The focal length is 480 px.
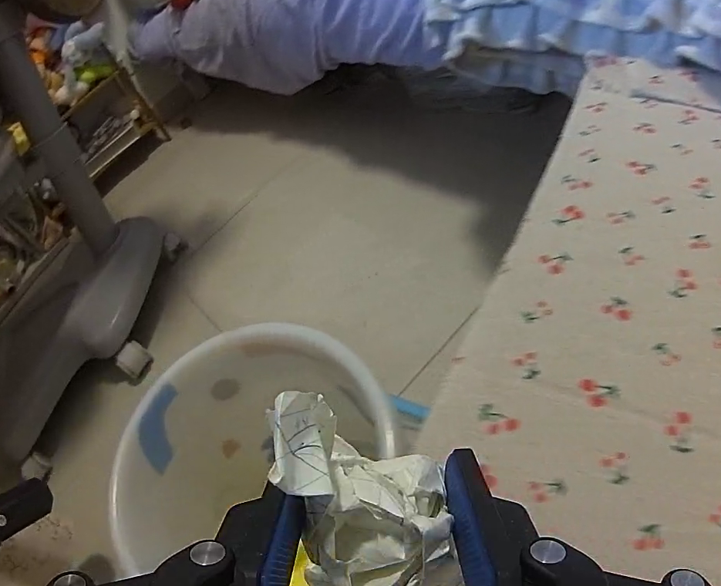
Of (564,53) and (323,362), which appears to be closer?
(323,362)

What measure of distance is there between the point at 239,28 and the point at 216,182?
0.38m

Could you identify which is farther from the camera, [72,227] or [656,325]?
[72,227]

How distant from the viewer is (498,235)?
2.236 feet

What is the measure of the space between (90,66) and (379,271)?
1.23 metres

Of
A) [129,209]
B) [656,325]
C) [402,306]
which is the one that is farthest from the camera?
[129,209]

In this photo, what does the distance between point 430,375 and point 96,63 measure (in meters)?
1.41

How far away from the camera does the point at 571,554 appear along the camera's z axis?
6.8cm

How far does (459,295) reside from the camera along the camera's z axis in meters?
0.64

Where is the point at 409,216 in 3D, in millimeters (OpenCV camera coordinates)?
(79, -127, 775)

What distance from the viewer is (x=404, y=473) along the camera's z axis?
11.4 cm

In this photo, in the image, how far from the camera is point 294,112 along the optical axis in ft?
3.93

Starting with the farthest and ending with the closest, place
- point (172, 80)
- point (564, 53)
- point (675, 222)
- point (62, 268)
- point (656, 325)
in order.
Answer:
point (172, 80) > point (62, 268) > point (564, 53) > point (675, 222) > point (656, 325)

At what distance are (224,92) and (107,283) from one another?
1.03 meters

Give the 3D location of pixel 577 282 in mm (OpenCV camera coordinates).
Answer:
(108, -7, 222)

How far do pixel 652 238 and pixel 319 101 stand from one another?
3.637ft

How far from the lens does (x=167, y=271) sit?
3.142ft

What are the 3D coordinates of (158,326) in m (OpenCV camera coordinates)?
(-0.385, 0.057, 0.850)

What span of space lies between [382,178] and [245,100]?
806mm

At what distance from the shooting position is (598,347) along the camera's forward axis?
0.20m

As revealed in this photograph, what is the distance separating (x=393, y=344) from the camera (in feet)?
2.06

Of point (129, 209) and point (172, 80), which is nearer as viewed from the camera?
point (129, 209)

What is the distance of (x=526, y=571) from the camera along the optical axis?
0.07 m
